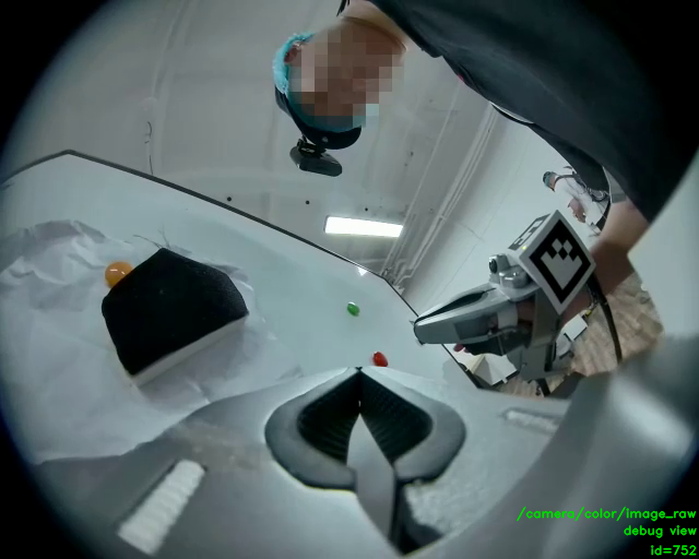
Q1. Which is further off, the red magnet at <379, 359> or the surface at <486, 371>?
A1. The surface at <486, 371>.

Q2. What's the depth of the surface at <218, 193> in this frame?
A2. Approx. 157 cm.

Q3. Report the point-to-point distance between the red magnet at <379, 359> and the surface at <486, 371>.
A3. Approx. 335 cm.

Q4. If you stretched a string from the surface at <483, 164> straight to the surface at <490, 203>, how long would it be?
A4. Approx. 74 cm.

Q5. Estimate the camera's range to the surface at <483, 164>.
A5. Approx. 204 cm.

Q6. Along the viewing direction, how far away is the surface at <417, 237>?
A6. Approx. 312 cm.

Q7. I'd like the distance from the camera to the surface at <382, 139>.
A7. Approx. 207 cm.

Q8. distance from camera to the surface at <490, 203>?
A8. Approx. 213 cm.

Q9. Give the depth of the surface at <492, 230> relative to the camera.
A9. Approx. 221 cm.

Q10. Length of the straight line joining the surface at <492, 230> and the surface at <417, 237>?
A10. Approx. 137 cm.

